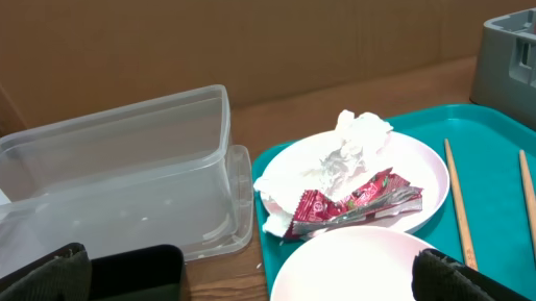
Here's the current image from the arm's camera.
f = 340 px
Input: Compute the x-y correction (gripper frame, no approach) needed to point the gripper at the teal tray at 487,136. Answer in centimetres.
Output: Right: 26.8 cm / down: 9.1 cm.
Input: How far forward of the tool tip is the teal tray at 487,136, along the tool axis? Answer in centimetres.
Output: 27.7 cm.
